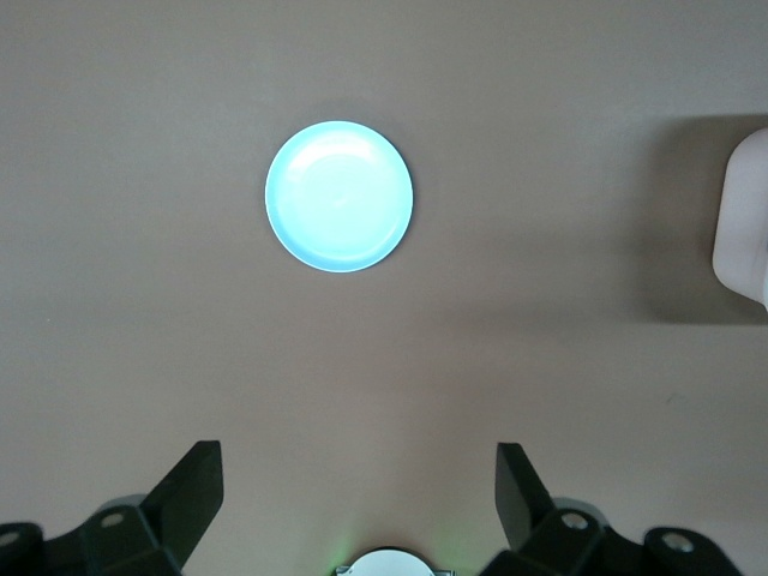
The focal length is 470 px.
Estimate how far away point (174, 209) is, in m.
0.614
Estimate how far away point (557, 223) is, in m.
0.585
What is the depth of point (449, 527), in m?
0.701
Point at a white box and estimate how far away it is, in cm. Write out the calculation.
Location: (743, 216)
Endpoints: (740, 144), (740, 293)
Apparent size = 293 - 144 = 149 px
True size ≈ 17.0 cm
Distance from the camera = focal length · true size / apparent size = 470 · 17.0 / 149 = 53.6 cm
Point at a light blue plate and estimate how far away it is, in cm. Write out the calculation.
Location: (341, 196)
Endpoints: (339, 121), (339, 271)
Apparent size = 271 - 121 = 150 px
True size ≈ 18.4 cm
Distance from the camera = focal length · true size / apparent size = 470 · 18.4 / 150 = 57.7 cm
